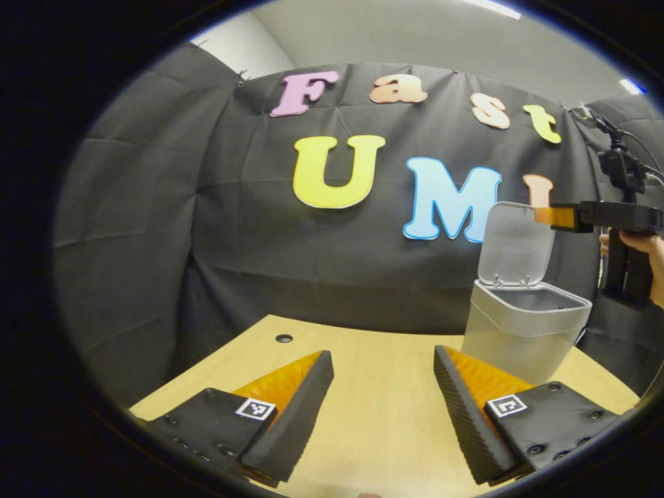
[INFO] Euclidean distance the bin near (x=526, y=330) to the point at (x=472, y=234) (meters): 0.51
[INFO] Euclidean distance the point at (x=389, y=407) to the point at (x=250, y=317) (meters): 0.71
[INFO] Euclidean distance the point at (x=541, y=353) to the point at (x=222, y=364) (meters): 0.74
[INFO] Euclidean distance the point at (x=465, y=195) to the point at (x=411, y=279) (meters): 0.38
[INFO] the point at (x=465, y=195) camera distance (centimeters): 63
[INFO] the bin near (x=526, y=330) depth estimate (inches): 8
